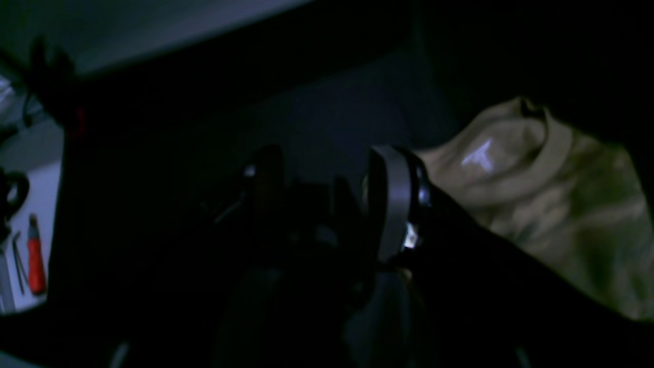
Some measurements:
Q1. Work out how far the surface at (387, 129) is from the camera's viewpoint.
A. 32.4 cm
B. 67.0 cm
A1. A

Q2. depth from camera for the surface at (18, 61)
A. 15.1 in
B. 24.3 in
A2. A

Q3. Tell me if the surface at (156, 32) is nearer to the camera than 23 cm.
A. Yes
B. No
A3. B

